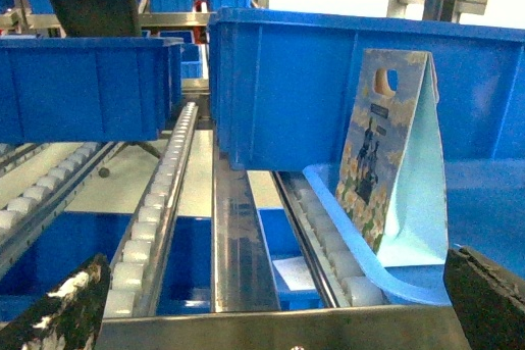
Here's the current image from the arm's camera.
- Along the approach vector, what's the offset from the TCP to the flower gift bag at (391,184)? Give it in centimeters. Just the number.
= 16.2
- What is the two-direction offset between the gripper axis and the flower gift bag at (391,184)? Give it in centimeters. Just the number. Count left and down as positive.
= -9.1, 8.1
